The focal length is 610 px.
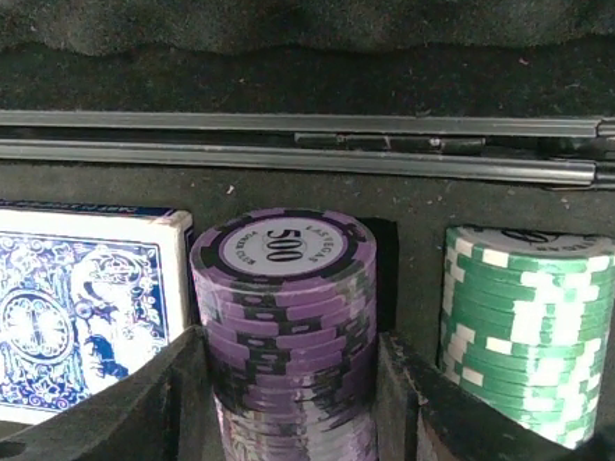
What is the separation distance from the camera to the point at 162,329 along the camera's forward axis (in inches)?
6.15

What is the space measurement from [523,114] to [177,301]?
0.092 meters

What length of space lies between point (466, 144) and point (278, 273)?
0.167 feet

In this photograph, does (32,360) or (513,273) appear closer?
(513,273)

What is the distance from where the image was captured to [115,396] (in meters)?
0.098

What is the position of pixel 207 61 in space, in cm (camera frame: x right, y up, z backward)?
(-2.4, 4.0, -14.6)

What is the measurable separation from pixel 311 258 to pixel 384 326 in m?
0.040

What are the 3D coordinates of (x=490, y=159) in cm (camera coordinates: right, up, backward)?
(4.0, 1.6, -13.4)

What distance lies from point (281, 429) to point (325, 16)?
9.2 centimetres

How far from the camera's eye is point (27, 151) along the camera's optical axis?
15.5 centimetres

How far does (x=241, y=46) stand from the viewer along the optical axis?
14.2 cm

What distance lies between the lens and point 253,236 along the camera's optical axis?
134mm

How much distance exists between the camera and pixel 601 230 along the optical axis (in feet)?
0.444

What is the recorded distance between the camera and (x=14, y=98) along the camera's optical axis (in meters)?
0.150

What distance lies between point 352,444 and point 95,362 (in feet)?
0.243

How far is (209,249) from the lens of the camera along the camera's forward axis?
131 millimetres

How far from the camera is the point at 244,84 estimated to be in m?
0.141

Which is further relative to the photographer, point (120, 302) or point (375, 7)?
point (120, 302)

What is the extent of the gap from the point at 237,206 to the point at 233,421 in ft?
0.169

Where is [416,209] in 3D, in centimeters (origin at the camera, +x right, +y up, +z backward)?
(2.6, 0.5, -14.2)
